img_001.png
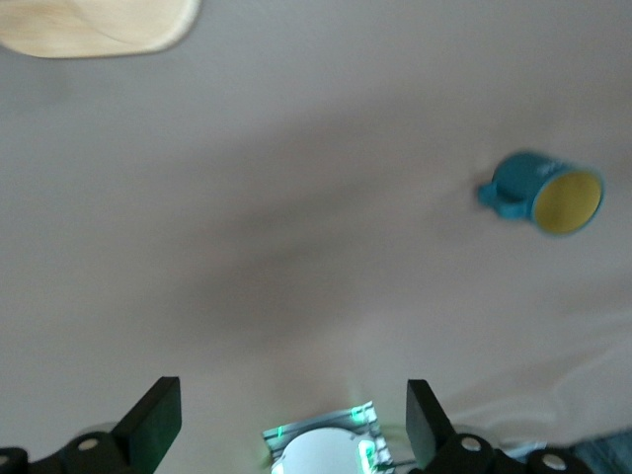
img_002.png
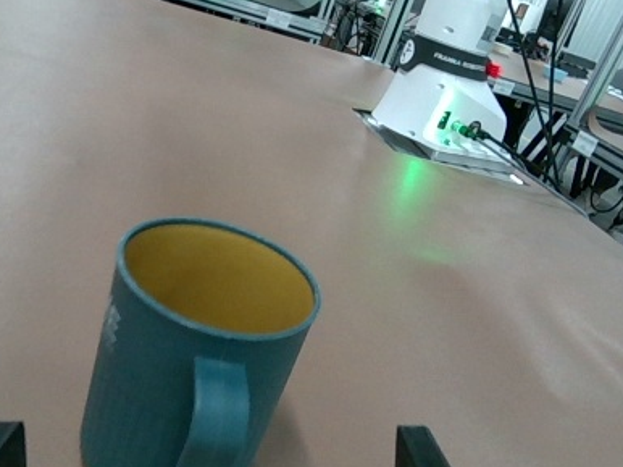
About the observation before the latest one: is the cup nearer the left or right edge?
right
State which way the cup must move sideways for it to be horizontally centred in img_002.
right
